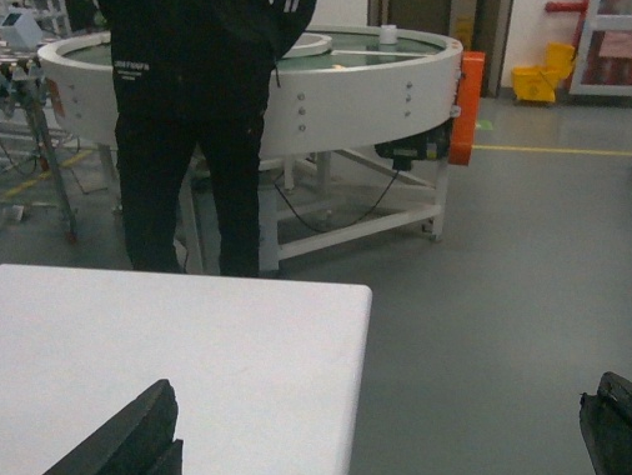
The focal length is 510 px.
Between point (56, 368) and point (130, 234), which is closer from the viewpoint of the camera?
point (56, 368)

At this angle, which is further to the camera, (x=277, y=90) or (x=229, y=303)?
(x=277, y=90)

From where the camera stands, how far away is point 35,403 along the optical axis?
1.507 ft

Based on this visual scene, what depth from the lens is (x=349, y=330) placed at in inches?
21.08

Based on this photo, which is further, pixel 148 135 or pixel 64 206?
pixel 64 206

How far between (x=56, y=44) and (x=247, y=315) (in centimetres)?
189.1

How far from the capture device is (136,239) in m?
1.370

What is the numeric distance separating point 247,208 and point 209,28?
18.71 inches

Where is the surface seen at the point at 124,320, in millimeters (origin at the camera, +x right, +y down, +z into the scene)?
(-213, 94, 572)

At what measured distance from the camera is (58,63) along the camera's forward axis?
1686 mm

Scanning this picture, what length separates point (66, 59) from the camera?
173.3 cm

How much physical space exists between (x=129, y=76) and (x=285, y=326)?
95.4 centimetres

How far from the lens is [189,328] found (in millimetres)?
554

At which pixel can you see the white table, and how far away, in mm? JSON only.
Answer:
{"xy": [156, 335], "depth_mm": 545}

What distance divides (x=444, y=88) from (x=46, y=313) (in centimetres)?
159.1

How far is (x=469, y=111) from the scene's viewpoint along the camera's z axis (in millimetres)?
2013

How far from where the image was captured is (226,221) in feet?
4.853

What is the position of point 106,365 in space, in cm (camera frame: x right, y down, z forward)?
(-20.6, 12.8, 50.3)
